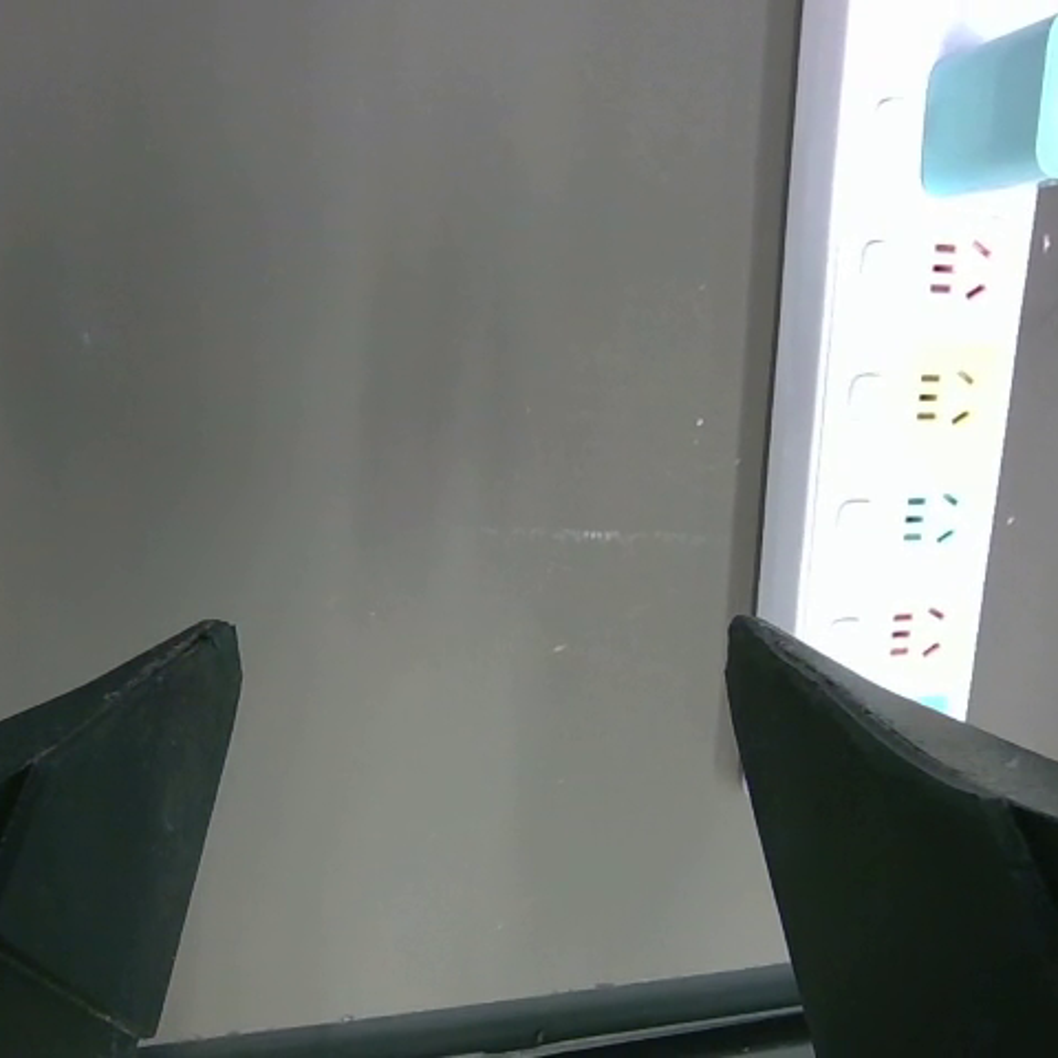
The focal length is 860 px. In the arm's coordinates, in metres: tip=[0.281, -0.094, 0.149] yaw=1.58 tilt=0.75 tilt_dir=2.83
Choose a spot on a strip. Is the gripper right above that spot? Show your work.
Strip: pixel (893, 397)
Spot straight below the gripper: (368, 526)
Error right in the picture ≈ 0.169 m
Error up in the picture ≈ 0.038 m
Picture right, in the arm's axes = (cos(yaw), sin(yaw)) = (cos(1.58), sin(1.58)) = (-0.009, 1.000)
Picture up, in the arm's axes = (-sin(yaw), cos(yaw)) = (-1.000, -0.009)
Move = error right × picture right + error up × picture up = 0.169 × (-0.009, 1.000) + 0.038 × (-1.000, -0.009) = (-0.040, 0.169) m
New position = tip + move = (0.281, -0.094) + (-0.040, 0.169) = (0.241, 0.075) m
Distance to move = √((-0.040)² + 0.169²) = 0.174 m
Lined up (within 0.02 m)? 0.174 ≥ 0.02, so no
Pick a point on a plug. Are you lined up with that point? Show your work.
Plug: pixel (1026, 100)
Spot straight below the gripper: (368, 526)
Error right in the picture ≈ 0.171 m
Error up in the picture ≈ 0.118 m
Picture right, in the arm's axes = (cos(yaw), sin(yaw)) = (cos(1.58), sin(1.58)) = (-0.009, 1.000)
Picture up, in the arm's axes = (-sin(yaw), cos(yaw)) = (-1.000, -0.009)
Move = error right × picture right + error up × picture up = 0.171 × (-0.009, 1.000) + 0.118 × (-1.000, -0.009) = (-0.120, 0.170) m
New position = tip + move = (0.281, -0.094) + (-0.120, 0.170) = (0.161, 0.076) m
Distance to move = √((-0.120)² + 0.170²) = 0.208 m
Lined up (within 0.02 m)? 0.208 ≥ 0.02, so no
